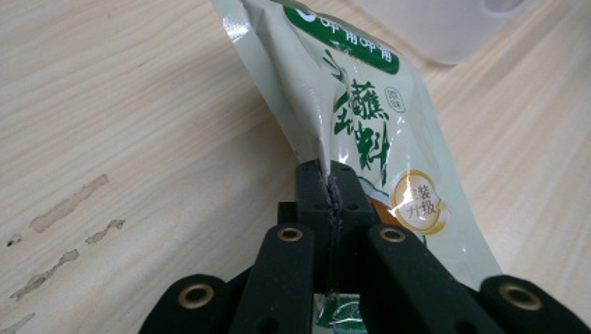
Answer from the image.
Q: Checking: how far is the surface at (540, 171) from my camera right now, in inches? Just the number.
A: 7
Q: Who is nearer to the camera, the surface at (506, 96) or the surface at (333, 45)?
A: surface at (333, 45)
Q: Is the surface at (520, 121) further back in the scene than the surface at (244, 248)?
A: Yes
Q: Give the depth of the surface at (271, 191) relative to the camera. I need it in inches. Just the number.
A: 6
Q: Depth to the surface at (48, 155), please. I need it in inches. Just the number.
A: 6
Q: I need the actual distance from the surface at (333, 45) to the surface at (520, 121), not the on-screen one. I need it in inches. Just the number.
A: 6
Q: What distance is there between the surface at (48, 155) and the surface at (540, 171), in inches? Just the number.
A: 11
